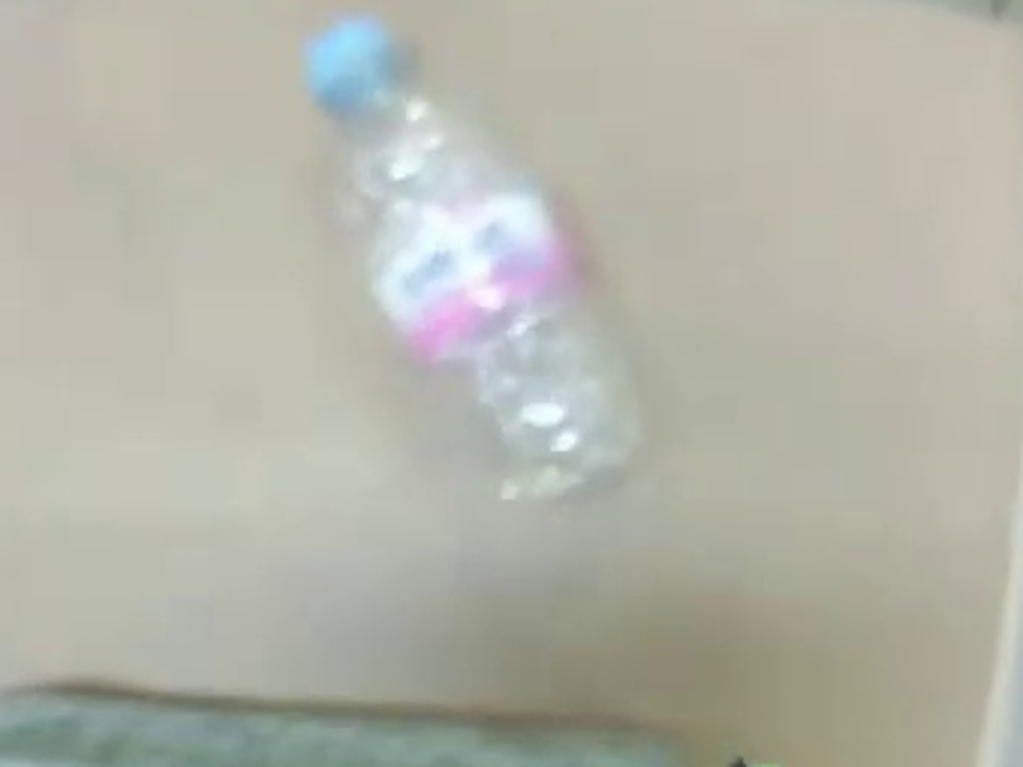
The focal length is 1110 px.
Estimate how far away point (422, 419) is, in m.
0.38
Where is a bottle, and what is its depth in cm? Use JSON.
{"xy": [473, 290], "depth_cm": 32.9}
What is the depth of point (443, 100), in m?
0.37
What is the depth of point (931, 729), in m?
0.34
